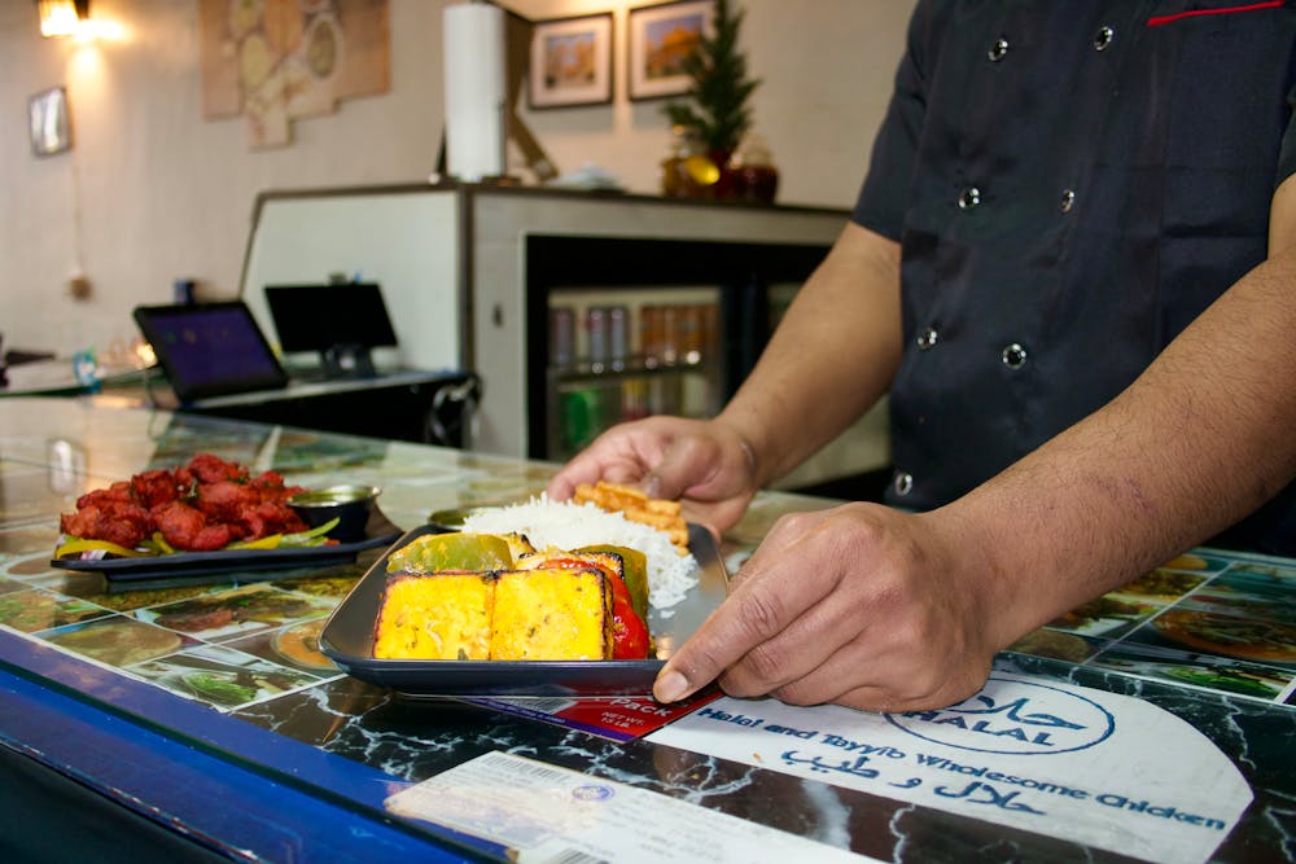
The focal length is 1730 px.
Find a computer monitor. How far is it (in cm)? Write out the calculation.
Position in the image: (210, 349)
Endpoints: (135, 320), (287, 378)
Size in pixels = √((287 − 135)² + (378 − 320)²) = 163 px
True size ≈ 29.4 cm
Depth = focal length × true size ÷ size in pixels = 1730 × 29.4 ÷ 163 = 312.0 cm
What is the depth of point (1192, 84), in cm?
192.4
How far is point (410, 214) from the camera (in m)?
3.513
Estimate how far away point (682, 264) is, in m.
4.026
